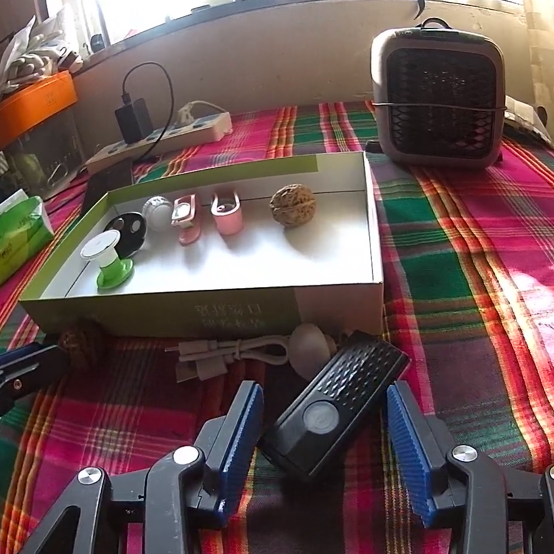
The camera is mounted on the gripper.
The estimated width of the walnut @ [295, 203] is 3.1 centimeters.
